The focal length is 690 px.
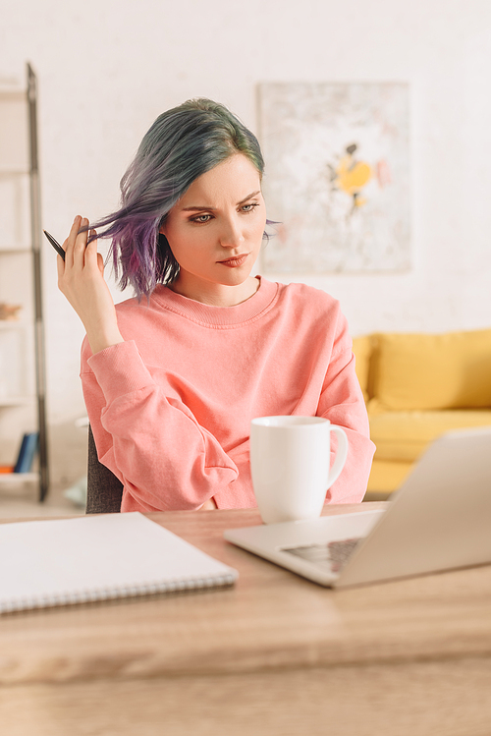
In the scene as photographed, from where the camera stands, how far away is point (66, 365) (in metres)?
3.70

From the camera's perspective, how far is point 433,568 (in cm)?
46

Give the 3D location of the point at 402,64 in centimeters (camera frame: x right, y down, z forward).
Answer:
(85, -165, 376)

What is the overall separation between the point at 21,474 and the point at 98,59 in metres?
2.17

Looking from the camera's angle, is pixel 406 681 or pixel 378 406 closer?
pixel 406 681

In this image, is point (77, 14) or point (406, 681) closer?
point (406, 681)

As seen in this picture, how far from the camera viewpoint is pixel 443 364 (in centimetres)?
323

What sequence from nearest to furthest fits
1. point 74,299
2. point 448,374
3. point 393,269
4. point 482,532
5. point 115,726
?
point 115,726 < point 482,532 < point 74,299 < point 448,374 < point 393,269

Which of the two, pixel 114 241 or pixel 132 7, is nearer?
pixel 114 241

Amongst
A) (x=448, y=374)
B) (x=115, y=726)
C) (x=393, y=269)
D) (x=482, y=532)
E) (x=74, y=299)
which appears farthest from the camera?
(x=393, y=269)

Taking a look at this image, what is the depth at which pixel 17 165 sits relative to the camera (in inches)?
140

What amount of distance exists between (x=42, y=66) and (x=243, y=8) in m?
1.09

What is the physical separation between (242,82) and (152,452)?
3.26 meters

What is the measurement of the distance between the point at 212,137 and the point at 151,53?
9.73ft

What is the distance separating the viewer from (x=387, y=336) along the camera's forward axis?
335cm

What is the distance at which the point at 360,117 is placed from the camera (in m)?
3.73

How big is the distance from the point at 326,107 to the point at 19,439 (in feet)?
7.95

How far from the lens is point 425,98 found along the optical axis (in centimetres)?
378

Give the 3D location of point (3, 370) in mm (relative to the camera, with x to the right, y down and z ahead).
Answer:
(-1289, 16, 3689)

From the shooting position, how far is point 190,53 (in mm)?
3652

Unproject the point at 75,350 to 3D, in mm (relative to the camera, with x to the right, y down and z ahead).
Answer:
(-912, -95, 3709)

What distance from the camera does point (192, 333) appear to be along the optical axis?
107 cm

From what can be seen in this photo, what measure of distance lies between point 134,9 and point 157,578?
12.4ft
